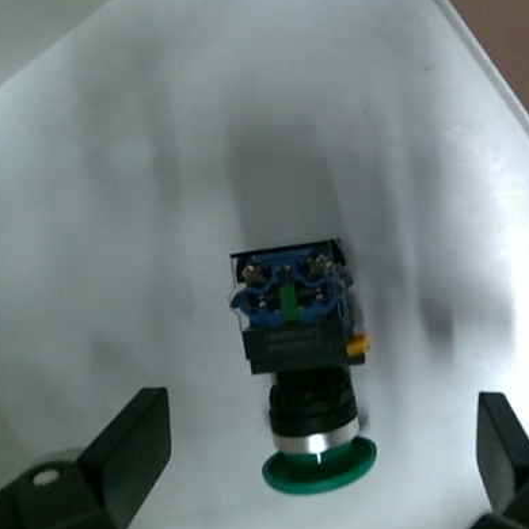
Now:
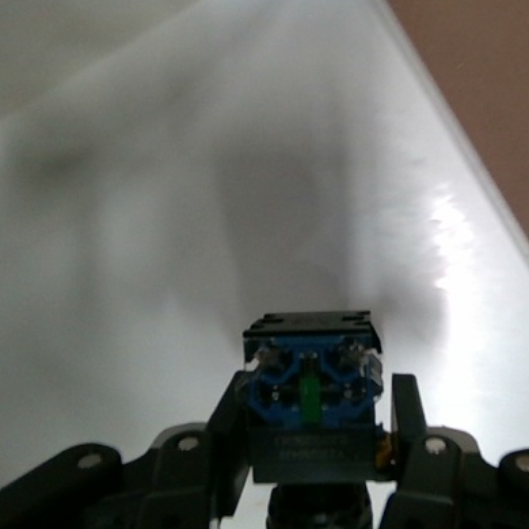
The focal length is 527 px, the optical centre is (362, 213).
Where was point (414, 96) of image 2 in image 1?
[418, 2]
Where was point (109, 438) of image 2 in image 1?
[148, 358]
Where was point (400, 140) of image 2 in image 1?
[407, 47]
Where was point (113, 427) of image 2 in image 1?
[151, 348]
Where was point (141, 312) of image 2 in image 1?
[169, 236]
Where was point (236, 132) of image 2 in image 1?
[245, 54]
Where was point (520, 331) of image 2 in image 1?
out of view
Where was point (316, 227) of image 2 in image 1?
[329, 142]
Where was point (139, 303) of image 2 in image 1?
[166, 227]
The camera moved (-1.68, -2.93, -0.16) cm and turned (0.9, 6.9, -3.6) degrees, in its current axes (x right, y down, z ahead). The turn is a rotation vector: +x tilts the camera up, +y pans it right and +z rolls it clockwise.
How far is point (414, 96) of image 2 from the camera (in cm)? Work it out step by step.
Match in image 1: (418, 2)
Lens distortion: small
Corrected for the turn = (418, 2) rotated by (-0.9, -6.9, 3.6) degrees = (367, 15)
Parallax in y = 15 - 96 = -81 px
Pixels from centre = 15 - 213 = -198 px
Depth = (focal length · move down - pixels from centre · move ahead) / parallax = (527 · (-2.93) - (-198) · (-0.16)) / (-81) = (-1544.11 - 31.68) / (-81) = -1575.79 / (-81) = 19.5 cm
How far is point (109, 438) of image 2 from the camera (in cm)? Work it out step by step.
Match in image 1: (148, 358)
Lens distortion: small
Corrected for the turn = (148, 358) rotated by (-0.9, -6.9, 3.6) degrees = (59, 359)
Parallax in y = 359 - 438 = -79 px
Pixels from centre = 359 - 213 = 146 px
Depth = (focal length · move down - pixels from centre · move ahead) / parallax = (527 · (-2.93) - 146 · (-0.16)) / (-79) = (-1544.11 - (-23.36)) / (-79) = -1520.75 / (-79) = 19.2 cm
